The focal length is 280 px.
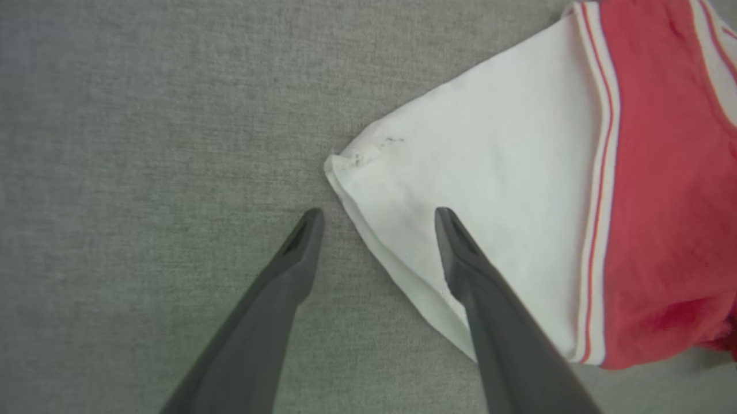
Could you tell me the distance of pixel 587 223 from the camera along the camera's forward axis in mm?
132

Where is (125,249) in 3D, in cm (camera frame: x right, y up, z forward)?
(-8.3, -1.8, 9.4)

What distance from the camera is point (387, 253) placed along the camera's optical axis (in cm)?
11.3

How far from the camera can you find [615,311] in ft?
0.445

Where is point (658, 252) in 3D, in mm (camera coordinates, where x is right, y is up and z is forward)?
(151, -28, 139)

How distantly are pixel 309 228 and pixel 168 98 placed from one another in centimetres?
6.5

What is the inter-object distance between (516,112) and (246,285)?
0.425 ft

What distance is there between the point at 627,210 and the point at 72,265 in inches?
9.12

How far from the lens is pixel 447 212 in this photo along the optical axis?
0.316 feet

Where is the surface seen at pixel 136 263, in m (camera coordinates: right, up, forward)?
(-0.080, -0.023, 0.095)

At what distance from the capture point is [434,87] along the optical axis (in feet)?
0.367

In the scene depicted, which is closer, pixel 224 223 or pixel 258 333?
pixel 258 333

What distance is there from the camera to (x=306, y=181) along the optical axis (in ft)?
0.344

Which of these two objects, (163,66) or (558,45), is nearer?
(163,66)

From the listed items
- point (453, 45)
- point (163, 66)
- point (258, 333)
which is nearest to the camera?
point (258, 333)

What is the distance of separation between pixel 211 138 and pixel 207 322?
68 millimetres

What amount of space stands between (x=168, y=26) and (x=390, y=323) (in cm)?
13.8

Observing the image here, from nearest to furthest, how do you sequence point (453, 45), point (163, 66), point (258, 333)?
point (258, 333) → point (163, 66) → point (453, 45)

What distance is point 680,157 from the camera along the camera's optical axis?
135mm

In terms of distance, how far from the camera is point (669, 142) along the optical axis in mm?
133

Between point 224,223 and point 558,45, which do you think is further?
point 558,45

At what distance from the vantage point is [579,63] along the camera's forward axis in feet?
0.413

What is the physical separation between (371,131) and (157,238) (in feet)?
0.277
